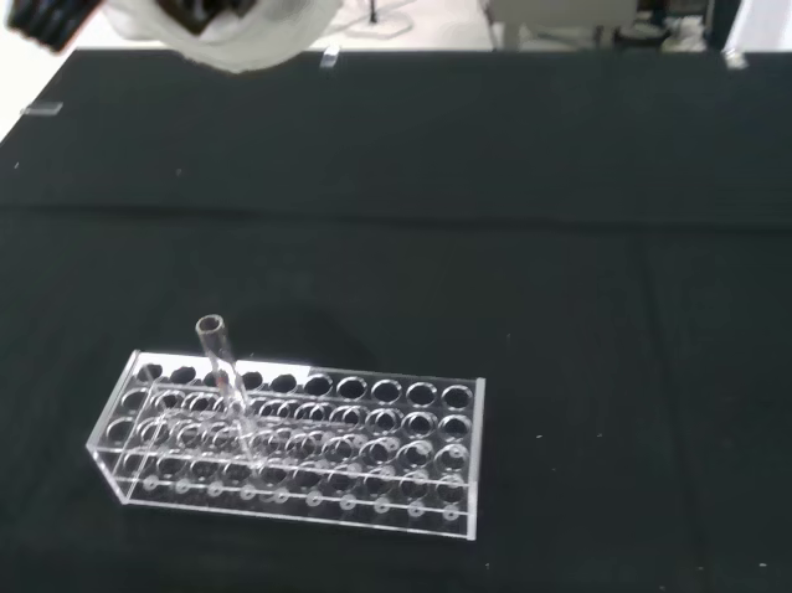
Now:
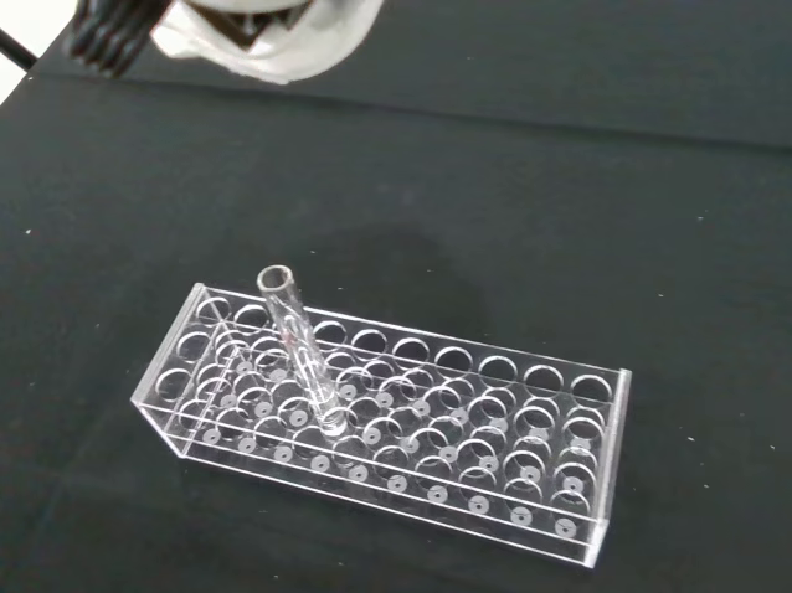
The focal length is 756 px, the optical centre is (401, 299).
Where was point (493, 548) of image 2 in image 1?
[394, 540]
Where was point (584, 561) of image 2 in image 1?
[466, 533]
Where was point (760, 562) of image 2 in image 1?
[598, 520]
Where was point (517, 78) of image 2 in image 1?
[382, 184]
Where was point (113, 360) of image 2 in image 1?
[54, 433]
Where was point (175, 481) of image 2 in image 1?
[120, 525]
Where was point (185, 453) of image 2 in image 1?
[129, 497]
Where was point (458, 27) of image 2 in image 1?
[332, 148]
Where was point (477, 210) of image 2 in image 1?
[360, 285]
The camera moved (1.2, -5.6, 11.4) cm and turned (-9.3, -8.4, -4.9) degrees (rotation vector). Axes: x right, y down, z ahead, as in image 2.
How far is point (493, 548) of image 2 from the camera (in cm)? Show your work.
Same point in image 1: (394, 540)
Lens distortion: small
Without the rotation = (394, 540) rotated by (9.3, 8.4, 4.9) degrees = (489, 415)
Shift in y = 415 - 548 = -133 px
Pixels from centre = 415 - 299 = 116 px
Depth = (focal length · move down - pixels from centre · move ahead) / shift = (756 · (-5.6) - 116 · 11.4) / (-133) = (-4233.6 - 1322.4) / (-133) = -5556 / (-133) = 41.8 cm
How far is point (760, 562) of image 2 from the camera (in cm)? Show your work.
Same point in image 1: (598, 520)
Lens distortion: small
Without the rotation = (598, 520) rotated by (9.3, 8.4, 4.9) degrees = (697, 420)
Shift in y = 420 - 562 = -142 px
Pixels from centre = 420 - 299 = 121 px
Depth = (focal length · move down - pixels from centre · move ahead) / shift = (756 · (-5.6) - 121 · 11.4) / (-142) = (-4233.6 - 1379.4) / (-142) = -5613 / (-142) = 39.5 cm
